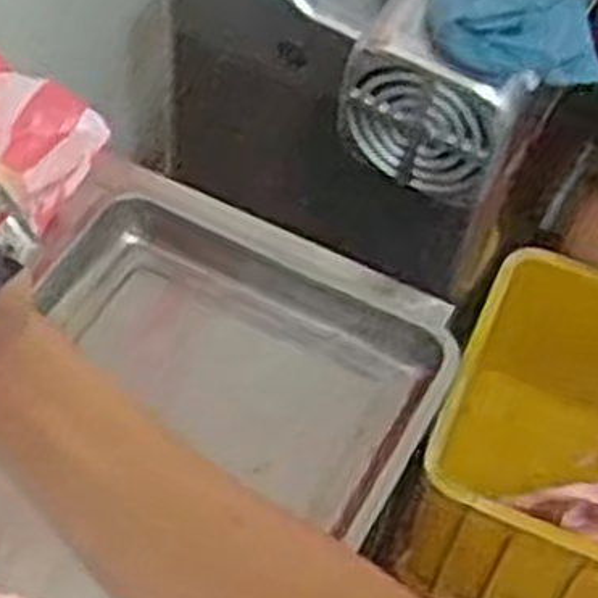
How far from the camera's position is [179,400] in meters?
1.063

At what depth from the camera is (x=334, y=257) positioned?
107.0cm

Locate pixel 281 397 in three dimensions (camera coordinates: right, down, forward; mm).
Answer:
(-15, 82, 1055)

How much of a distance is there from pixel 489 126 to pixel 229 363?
299mm

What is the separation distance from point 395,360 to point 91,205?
1.003 ft

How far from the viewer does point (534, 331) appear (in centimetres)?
148.5

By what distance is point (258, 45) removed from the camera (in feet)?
4.120

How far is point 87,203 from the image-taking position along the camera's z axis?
43.63 inches

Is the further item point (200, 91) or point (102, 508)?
point (200, 91)

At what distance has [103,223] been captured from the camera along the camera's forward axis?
1.092 metres

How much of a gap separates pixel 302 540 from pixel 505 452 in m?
1.124

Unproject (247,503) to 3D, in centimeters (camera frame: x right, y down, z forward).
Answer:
(-2.1, 8.4, 52.0)

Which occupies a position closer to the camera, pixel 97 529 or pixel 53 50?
pixel 97 529

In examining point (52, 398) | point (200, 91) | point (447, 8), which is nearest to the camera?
point (52, 398)

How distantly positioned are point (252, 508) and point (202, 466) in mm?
28

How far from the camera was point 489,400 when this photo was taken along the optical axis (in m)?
1.577

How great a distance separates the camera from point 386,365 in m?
1.021

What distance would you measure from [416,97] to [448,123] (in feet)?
0.117

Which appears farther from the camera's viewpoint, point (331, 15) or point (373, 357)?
point (331, 15)

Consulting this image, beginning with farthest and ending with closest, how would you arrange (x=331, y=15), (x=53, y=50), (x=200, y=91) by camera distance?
1. (x=53, y=50)
2. (x=200, y=91)
3. (x=331, y=15)

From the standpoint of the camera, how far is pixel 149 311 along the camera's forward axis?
1.067m

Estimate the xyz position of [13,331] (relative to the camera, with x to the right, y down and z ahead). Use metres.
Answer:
(-0.107, 0.012, 0.471)

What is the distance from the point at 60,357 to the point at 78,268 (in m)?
0.624
